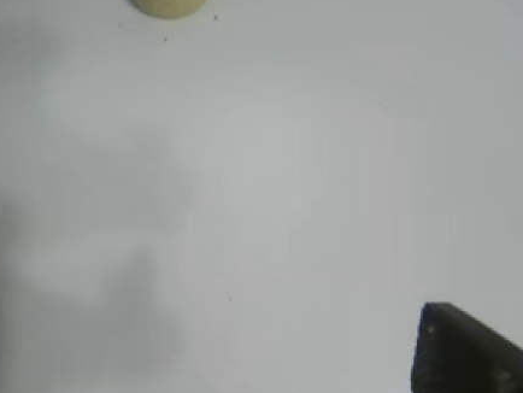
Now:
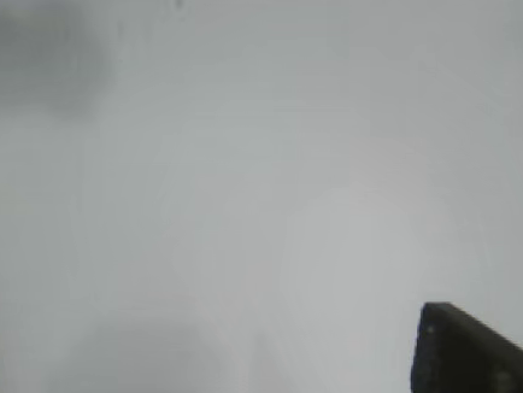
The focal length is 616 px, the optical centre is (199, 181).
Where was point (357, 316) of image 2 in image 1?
[415, 273]
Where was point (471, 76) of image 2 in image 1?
[495, 36]
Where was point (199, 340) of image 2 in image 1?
[245, 301]
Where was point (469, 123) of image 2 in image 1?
[502, 76]
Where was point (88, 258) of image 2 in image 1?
[130, 218]
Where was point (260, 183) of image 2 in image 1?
[299, 141]
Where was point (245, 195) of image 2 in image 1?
[284, 152]
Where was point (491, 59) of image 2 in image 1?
[511, 21]
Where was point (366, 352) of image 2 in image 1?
hidden
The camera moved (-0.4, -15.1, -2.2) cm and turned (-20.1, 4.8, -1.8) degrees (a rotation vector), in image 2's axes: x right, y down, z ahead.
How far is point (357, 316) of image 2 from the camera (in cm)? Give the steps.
Match in image 1: (415, 273)
Lens distortion: small
Without the rotation = (415, 273) rotated by (20.1, -4.8, 1.8) degrees = (360, 61)
Disparity in y = 61 - 316 = -255 px
Pixels from centre = 61 - 181 = -120 px
Depth = (focal length * move down - pixels from centre * move ahead) / disparity = (616 * (-15.1) - (-120) * (-2.2)) / (-255) = (-9301.6 - 264) / (-255) = -9565.6 / (-255) = 37.5 cm
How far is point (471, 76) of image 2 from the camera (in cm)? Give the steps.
Match in image 1: (495, 36)
Lens distortion: small
Without the rotation = (495, 36) rotated by (20.1, -4.8, 1.8) degrees = (482, -202)
Disparity in y = -202 - 76 = -278 px
Pixels from centre = -202 - 181 = -383 px
Depth = (focal length * move down - pixels from centre * move ahead) / disparity = (616 * (-15.1) - (-383) * (-2.2)) / (-278) = (-9301.6 - 842.6) / (-278) = -10144.2 / (-278) = 36.5 cm
